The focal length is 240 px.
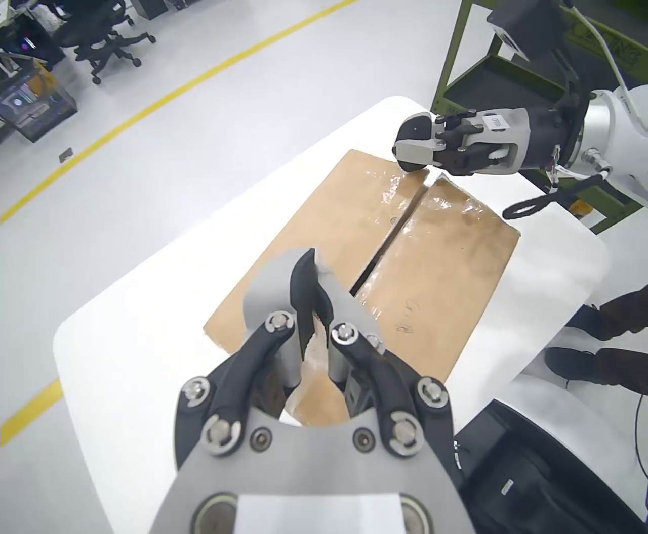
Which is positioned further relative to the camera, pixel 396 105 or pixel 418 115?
pixel 396 105

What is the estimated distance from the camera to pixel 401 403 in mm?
65

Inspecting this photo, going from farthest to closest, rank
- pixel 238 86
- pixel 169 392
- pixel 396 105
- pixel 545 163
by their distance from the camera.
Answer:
pixel 238 86
pixel 396 105
pixel 169 392
pixel 545 163

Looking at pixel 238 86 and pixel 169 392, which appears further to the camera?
pixel 238 86

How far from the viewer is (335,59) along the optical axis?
5.444 ft

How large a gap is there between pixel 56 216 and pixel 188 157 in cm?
93.2

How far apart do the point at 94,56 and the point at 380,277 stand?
10.304 feet

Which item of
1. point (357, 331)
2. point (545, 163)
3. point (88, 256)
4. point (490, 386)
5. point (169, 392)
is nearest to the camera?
point (357, 331)

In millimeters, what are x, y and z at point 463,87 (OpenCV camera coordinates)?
(536, -652, 821)

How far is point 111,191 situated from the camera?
1441mm

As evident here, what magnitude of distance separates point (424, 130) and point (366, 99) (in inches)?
60.76

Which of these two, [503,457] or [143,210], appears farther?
[143,210]

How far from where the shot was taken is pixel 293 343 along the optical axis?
9.0cm

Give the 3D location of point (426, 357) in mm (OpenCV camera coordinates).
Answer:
(110, 88, 236)

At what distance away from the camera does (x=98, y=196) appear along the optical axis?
1438mm

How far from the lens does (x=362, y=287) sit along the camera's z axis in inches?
10.40

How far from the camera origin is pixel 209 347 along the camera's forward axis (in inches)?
17.04

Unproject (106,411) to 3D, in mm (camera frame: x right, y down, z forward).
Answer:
(-380, 261, 412)

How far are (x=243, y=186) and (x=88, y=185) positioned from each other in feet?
3.56

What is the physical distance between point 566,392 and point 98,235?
210.4cm

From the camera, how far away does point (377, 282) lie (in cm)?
26.4

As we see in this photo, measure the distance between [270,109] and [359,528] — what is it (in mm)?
1876

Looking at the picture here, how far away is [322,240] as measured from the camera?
11.51 inches
